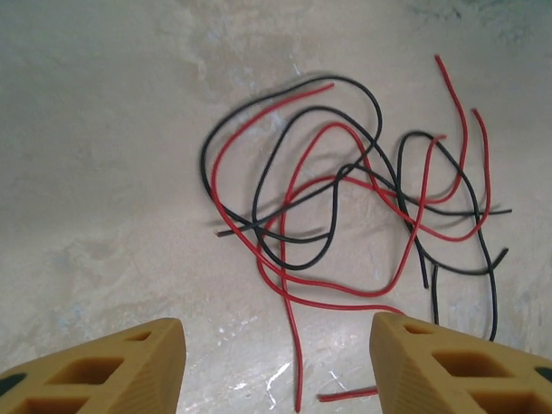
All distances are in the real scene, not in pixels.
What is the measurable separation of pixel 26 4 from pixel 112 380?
22.8cm

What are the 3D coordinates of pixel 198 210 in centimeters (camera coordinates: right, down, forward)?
(-4.9, 0.2, 22.2)

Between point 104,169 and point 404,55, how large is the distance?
0.251m

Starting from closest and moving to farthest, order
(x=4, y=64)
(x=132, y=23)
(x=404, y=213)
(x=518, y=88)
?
(x=4, y=64), (x=132, y=23), (x=404, y=213), (x=518, y=88)

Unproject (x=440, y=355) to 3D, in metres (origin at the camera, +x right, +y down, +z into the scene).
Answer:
(0.033, 0.030, 0.071)

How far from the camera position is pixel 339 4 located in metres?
0.274

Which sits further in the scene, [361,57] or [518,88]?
[518,88]

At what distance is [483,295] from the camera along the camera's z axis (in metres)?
0.303

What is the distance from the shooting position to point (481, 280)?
0.304m

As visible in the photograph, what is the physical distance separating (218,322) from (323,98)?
0.569 feet

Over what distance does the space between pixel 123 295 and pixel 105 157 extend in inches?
3.20

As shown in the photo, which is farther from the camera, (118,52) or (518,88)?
(518,88)

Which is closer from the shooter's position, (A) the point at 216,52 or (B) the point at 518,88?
(A) the point at 216,52

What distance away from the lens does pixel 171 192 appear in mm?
216

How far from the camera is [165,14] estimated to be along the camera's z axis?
0.224m

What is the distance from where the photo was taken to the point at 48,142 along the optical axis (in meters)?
0.194

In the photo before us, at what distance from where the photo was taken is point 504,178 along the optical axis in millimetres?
326

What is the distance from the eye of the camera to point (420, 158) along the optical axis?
29.1 centimetres

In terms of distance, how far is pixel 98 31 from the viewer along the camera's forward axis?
208 mm

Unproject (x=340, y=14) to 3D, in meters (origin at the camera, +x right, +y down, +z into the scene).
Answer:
(0.051, -0.151, 0.274)

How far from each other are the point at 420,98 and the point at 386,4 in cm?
8.4

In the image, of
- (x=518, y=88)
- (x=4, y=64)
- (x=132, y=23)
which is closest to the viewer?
(x=4, y=64)

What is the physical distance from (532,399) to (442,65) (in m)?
0.311
